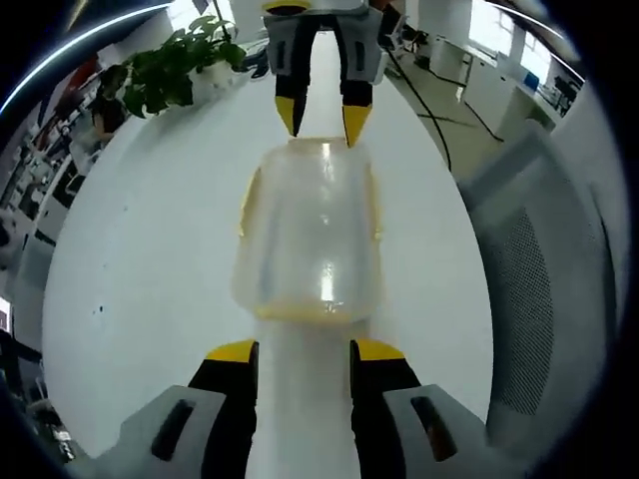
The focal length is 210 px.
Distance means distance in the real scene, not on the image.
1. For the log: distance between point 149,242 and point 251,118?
31 centimetres.
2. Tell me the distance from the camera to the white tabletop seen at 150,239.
27 centimetres.
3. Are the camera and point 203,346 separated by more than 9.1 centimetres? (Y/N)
Y.
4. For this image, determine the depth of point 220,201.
28 centimetres.
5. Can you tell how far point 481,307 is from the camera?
18 centimetres.
